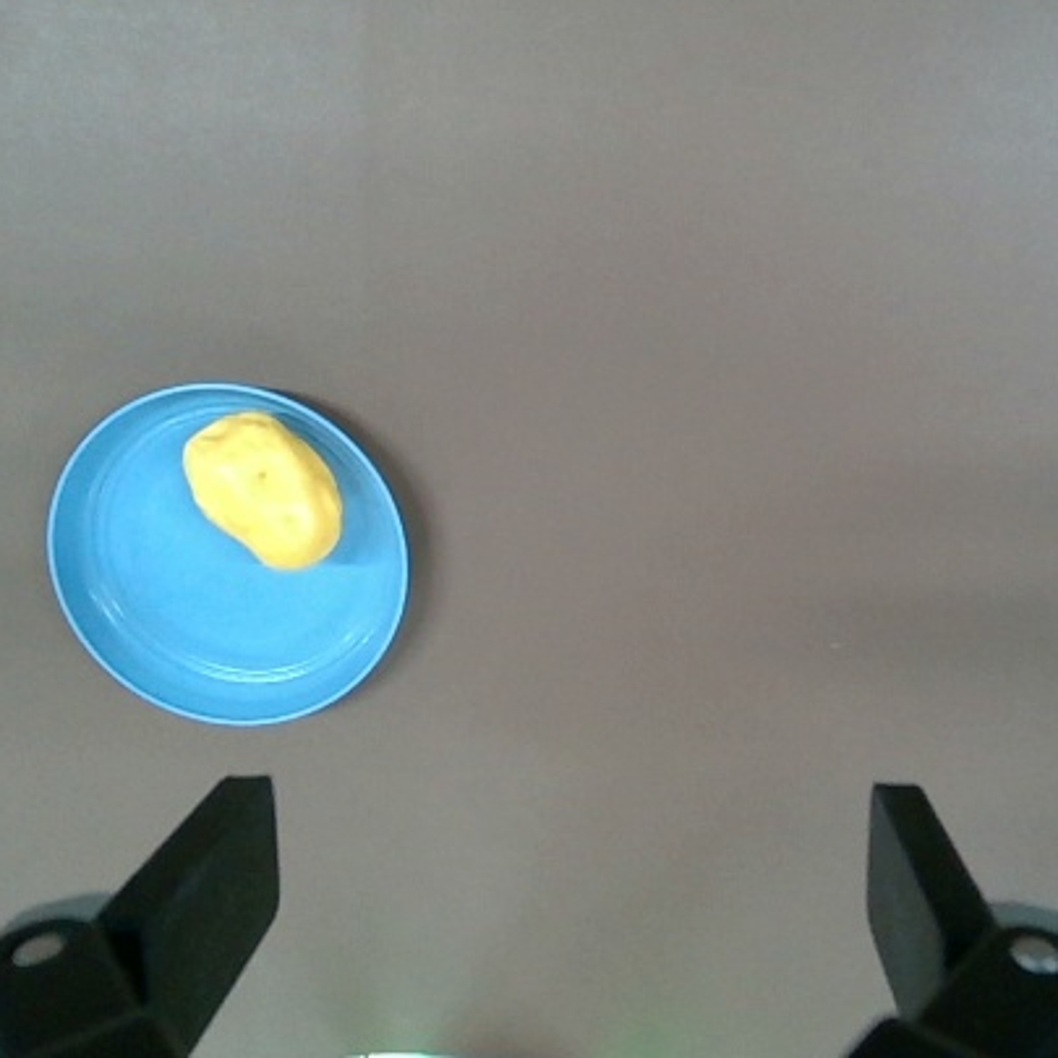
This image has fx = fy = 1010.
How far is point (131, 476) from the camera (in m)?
0.56
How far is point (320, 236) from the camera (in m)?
0.54
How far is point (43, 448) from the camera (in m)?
0.56
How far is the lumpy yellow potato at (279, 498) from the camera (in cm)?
51.4
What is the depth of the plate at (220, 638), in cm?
54.9
